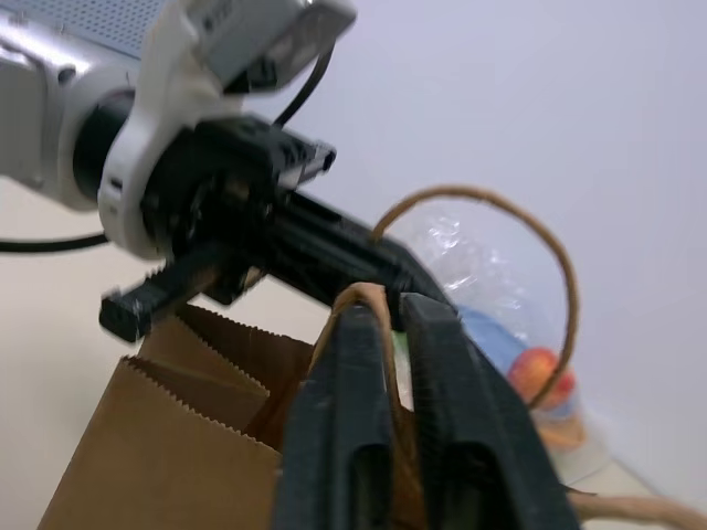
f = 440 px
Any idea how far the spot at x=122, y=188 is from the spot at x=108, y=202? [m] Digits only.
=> 0.007
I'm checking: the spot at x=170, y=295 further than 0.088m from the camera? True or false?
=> True
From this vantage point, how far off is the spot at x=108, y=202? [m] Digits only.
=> 0.136
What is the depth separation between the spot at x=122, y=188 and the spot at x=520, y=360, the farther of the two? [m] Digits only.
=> 0.336
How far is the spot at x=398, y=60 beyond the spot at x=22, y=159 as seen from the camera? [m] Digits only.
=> 0.563
